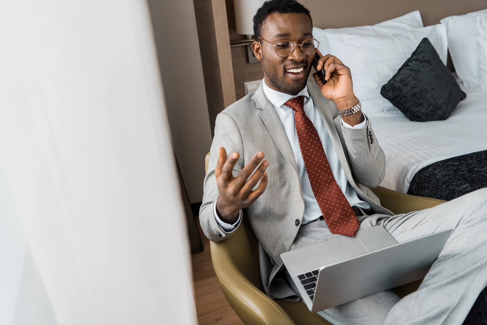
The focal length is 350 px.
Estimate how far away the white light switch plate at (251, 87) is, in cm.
212.1
